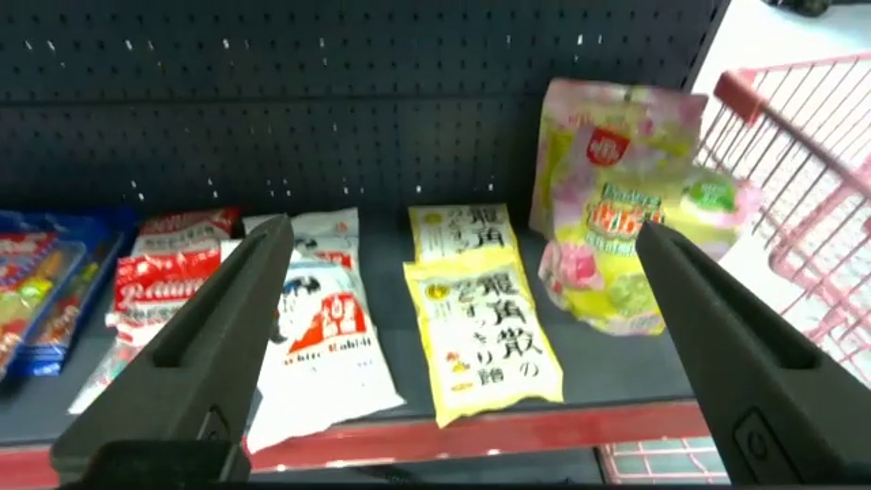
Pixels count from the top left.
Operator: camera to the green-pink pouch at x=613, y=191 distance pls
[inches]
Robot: 14 inches
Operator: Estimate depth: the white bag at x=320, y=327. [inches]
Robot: 14 inches
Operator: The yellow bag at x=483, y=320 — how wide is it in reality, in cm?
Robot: 10 centimetres
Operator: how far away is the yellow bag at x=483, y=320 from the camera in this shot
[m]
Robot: 0.40 metres
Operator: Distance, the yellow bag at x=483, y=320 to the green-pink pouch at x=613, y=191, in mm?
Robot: 152 millimetres
